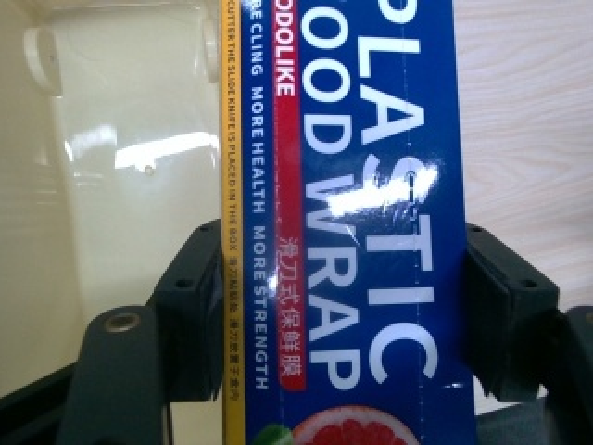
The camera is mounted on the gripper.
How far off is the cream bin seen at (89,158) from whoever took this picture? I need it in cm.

33.6 cm

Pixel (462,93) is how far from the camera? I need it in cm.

39.5 cm

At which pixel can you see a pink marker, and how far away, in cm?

I can't answer that: there isn't a pink marker in the photo.

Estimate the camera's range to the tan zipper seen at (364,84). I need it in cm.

I don't see a tan zipper.

